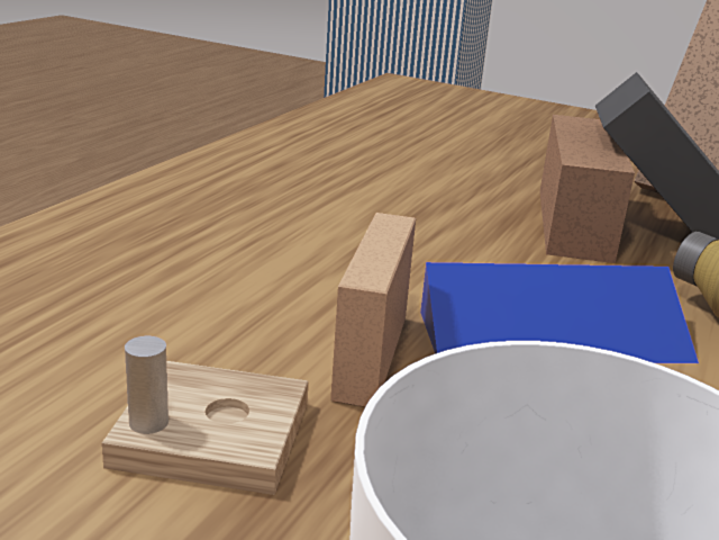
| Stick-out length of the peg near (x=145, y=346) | 3.6 cm |
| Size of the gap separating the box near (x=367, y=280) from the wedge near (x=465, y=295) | 1.0 cm |
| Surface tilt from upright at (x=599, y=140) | 90° |
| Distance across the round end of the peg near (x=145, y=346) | 1.6 cm |
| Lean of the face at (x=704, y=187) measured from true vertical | 0° |
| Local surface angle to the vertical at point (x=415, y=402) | 0° |
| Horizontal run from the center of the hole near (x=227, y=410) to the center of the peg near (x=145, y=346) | 3.2 cm |
